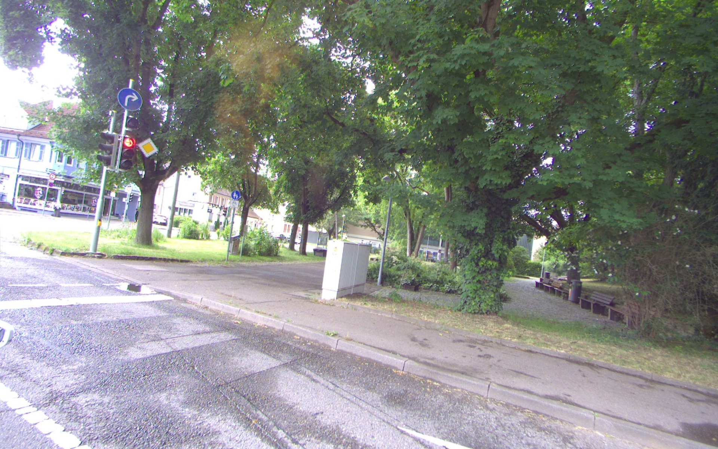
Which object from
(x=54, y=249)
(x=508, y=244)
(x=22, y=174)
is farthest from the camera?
(x=22, y=174)

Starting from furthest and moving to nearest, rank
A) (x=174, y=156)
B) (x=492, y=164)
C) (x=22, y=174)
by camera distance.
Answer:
(x=22, y=174) → (x=174, y=156) → (x=492, y=164)

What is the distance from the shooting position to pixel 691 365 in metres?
6.42

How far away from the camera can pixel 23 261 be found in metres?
8.61

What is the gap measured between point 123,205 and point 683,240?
5190cm

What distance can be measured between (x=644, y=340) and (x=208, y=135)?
48.3 ft

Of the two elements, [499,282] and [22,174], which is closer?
[499,282]

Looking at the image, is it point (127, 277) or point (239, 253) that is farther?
point (239, 253)

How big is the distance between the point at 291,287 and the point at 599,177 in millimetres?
7610

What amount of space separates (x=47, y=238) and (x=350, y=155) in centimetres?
1196

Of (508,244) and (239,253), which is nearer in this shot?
(508,244)

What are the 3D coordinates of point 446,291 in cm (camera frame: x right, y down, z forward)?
(345, 222, 1491)

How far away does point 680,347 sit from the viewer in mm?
7946

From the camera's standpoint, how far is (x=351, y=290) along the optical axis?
30.3ft

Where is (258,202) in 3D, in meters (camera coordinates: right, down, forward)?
(-8.77, -2.64, 31.75)

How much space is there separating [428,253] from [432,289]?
46.3 m

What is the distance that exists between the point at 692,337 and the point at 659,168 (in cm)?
503

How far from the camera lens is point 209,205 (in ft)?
193

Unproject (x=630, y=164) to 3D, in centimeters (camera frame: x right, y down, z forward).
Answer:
(497, -125, 680)

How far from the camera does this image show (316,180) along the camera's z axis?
2420 centimetres

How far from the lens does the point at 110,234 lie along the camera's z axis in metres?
19.1

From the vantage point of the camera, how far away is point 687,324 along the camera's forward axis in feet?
32.2

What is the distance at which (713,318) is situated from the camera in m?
9.11
